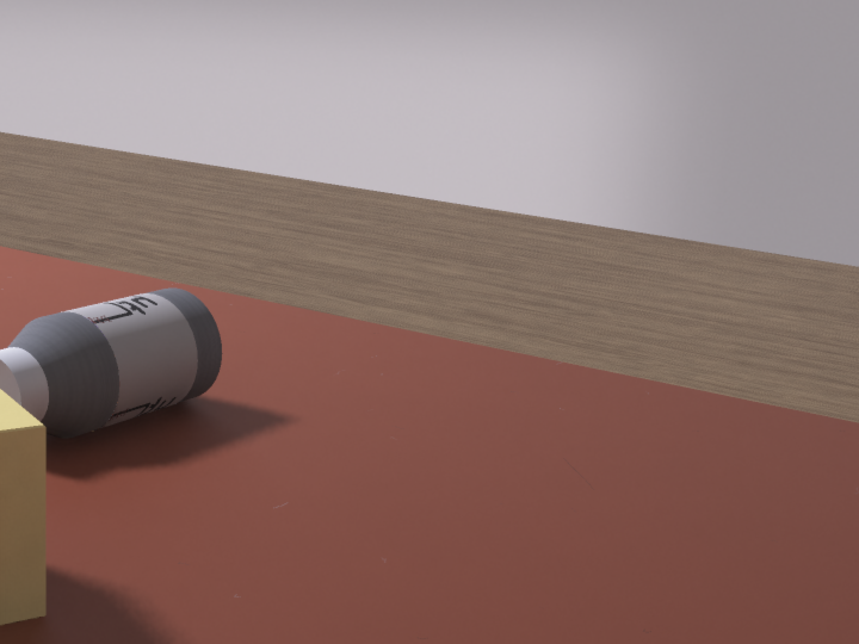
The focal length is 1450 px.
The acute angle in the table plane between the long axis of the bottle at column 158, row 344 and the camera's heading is 31°.
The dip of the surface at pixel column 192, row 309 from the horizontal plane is 37°.
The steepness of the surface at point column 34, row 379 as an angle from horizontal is 62°.
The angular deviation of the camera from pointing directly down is 76°.
